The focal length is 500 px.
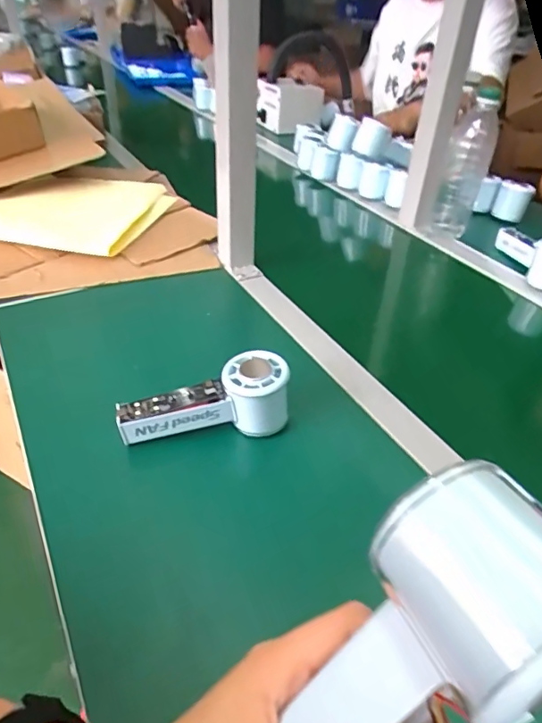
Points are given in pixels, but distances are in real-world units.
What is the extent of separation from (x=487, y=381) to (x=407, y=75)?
103.6 centimetres

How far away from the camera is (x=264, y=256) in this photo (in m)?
1.12

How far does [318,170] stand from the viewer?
1.03 metres

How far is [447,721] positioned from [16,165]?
951mm

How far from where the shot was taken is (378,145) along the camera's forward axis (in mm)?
926

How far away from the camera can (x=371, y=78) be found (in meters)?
1.71

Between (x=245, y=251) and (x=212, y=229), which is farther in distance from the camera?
(x=212, y=229)

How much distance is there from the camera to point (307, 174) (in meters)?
1.05

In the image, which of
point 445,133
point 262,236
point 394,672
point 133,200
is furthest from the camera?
point 262,236

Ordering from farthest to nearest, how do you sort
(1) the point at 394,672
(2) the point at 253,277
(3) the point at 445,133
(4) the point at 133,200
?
(4) the point at 133,200 → (3) the point at 445,133 → (2) the point at 253,277 → (1) the point at 394,672

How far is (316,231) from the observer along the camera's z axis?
3.598ft

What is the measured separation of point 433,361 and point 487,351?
0.11 meters

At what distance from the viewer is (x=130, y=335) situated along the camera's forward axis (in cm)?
74.4

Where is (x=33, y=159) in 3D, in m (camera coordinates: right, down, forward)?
(-0.403, -0.343, 0.854)

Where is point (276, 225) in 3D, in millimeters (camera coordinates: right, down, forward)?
(12, -309, 1137)

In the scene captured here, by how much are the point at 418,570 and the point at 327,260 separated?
0.99 metres

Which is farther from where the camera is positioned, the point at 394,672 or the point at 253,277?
the point at 253,277

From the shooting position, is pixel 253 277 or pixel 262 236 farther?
pixel 262 236

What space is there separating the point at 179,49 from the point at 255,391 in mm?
2363

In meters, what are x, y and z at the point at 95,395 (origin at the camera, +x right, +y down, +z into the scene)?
(-0.282, 0.055, 0.806)

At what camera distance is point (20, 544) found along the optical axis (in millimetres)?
1152

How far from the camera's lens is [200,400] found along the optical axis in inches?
17.29

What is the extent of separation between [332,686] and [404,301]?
855mm
